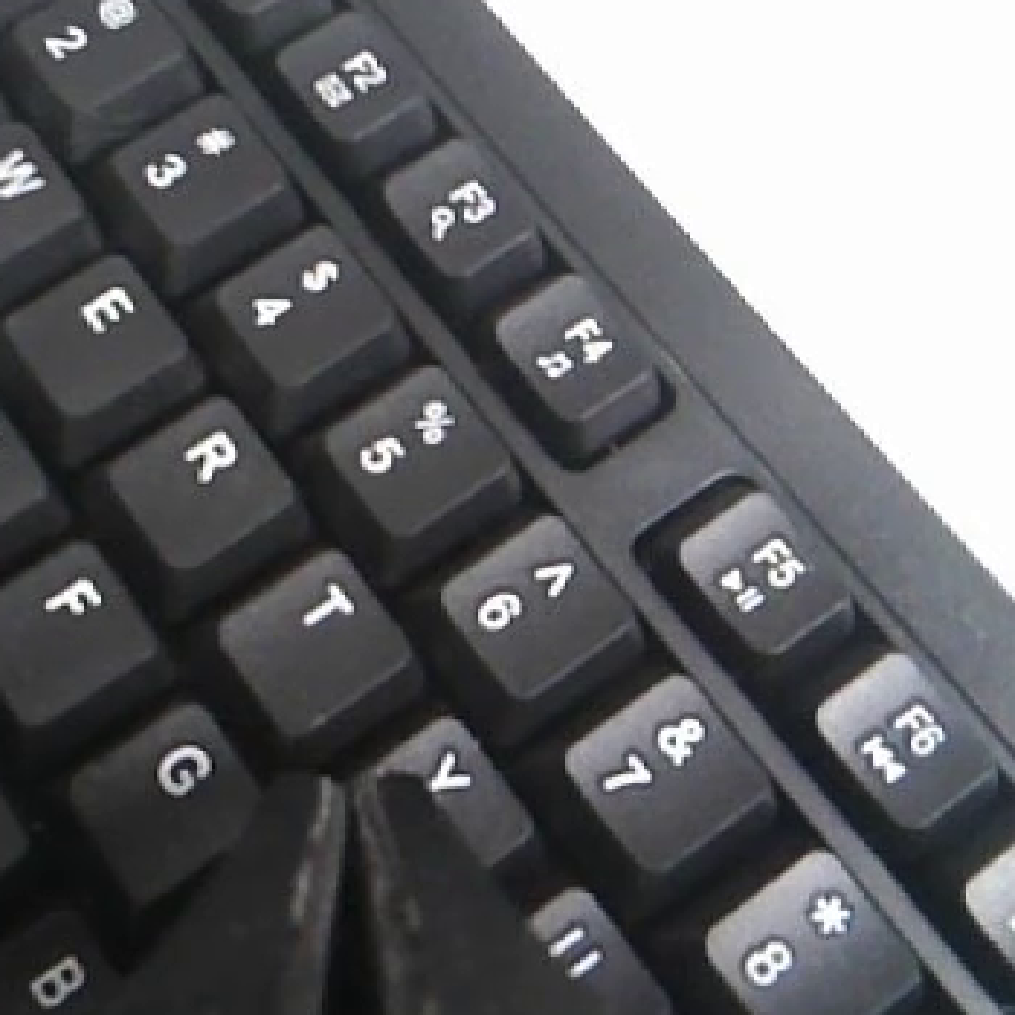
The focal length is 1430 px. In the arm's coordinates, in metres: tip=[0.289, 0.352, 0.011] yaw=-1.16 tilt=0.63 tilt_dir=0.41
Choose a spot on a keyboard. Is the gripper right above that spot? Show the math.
Keyboard: at (361, 442)
Spot straight below the gripper: (345, 955)
Error right in the picture ~ 0.002 m
Error up in the picture ~ 0.047 m
Picture right, in the arm's axes = (cos(yaw), sin(yaw)) = (cos(-1.16), sin(-1.16)) = (0.399, -0.917)
Picture up, in the arm's axes = (-sin(yaw), cos(yaw)) = (0.917, 0.399)
Move = error right * picture right + error up * picture up = 0.002 * (0.399, -0.917) + 0.047 * (0.917, 0.399) = (0.044, 0.017) m
Goal = tip + move = (0.289, 0.352) + (0.044, 0.017) = (0.333, 0.369) m
Distance to move = sqrt(0.044**2 + 0.017**2) = 0.047 m
Lined up (within 0.02 m)? 0.047 >= 0.02, so no
